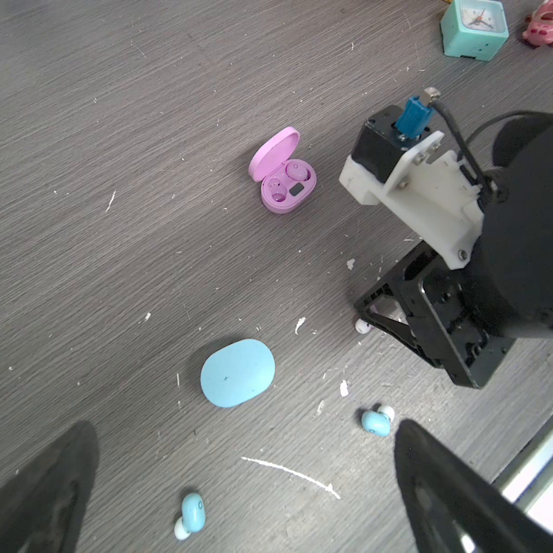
Q: the move, not forward, that aims the claw at the pink charging case at <287, 177>? Give it in inches. Digits only. Use signs: + is right and down.
A: [+1.8, -1.0]
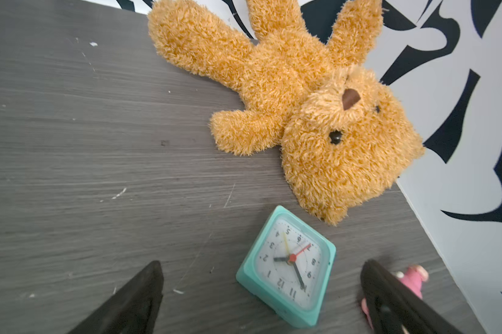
Q: the move, not forward, that aims the claw at the brown teddy bear at <320, 108>? Give it in inches. Digits only. Count right and down as positive.
A: [+1.8, -1.7]
